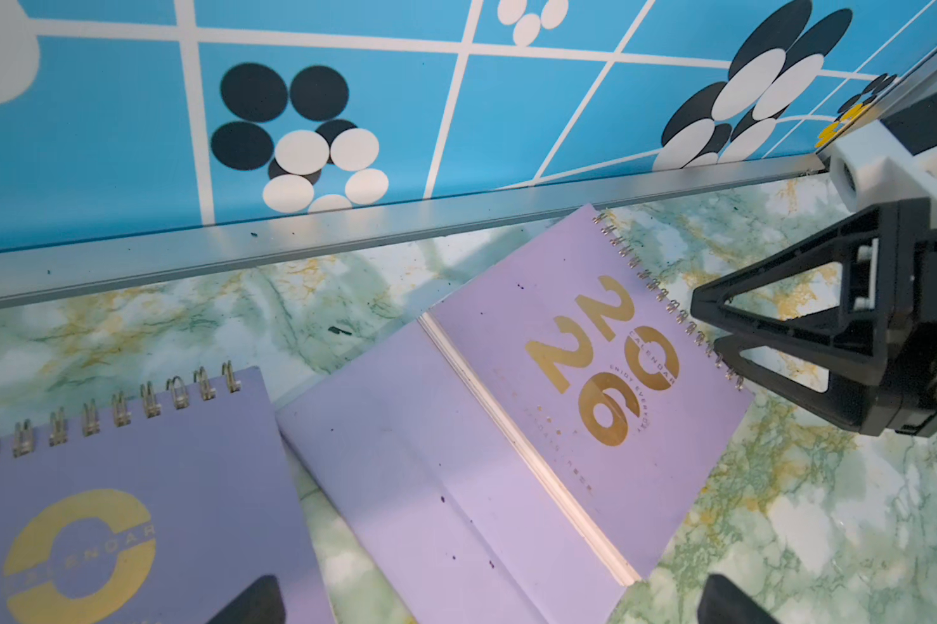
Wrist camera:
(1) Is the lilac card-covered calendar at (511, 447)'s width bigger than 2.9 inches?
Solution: Yes
